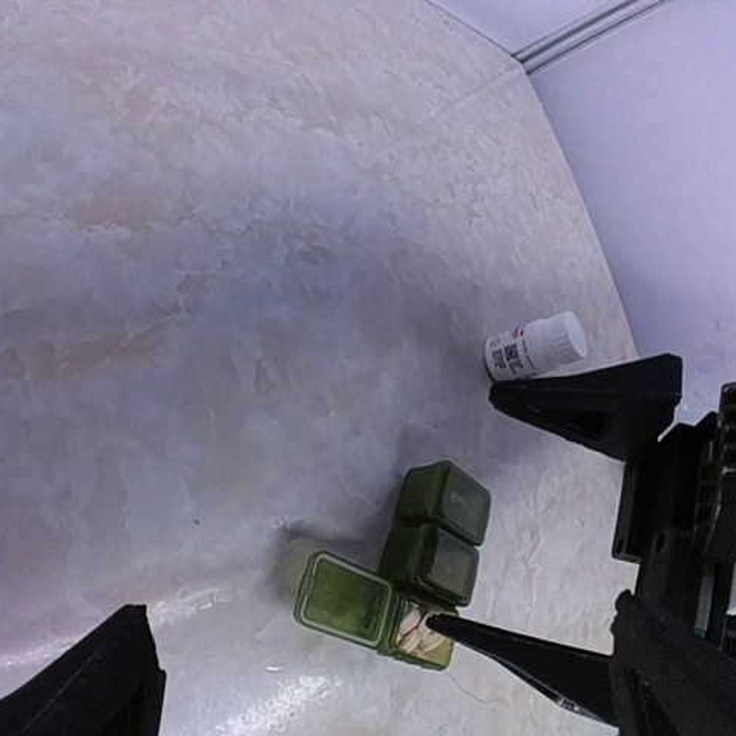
The white pill bottle stays put; if you carried the lid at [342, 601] there, would you move it right or left across the image? Right.
Would 89 millimeters of travel straight ahead put the fingertips further forward than the white pill bottle? Nope.
As the frame is displayed, does the white pill bottle sit down or up from the lid? Up.
Depth from the camera, the lid as reference: is the white pill bottle closer or farther? Farther.
